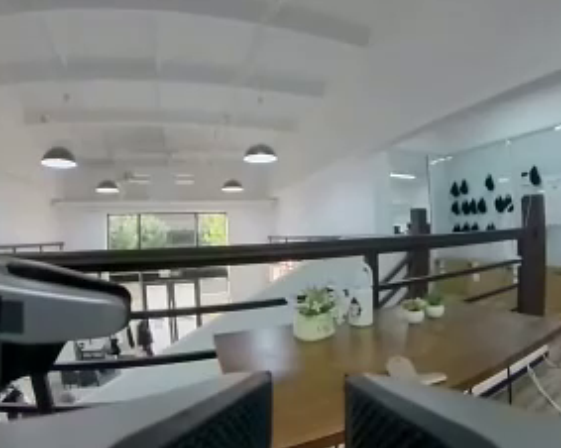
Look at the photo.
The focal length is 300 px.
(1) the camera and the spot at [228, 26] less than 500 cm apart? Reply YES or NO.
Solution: YES
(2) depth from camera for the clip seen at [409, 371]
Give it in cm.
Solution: 56 cm
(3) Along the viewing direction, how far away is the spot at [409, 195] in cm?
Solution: 485 cm
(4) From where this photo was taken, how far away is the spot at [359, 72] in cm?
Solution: 404 cm
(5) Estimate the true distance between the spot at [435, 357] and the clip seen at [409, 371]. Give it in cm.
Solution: 16 cm
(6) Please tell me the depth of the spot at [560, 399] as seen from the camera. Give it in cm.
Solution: 124 cm
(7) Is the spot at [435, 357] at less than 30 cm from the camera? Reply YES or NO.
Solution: NO
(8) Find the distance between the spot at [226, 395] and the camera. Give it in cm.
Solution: 8 cm
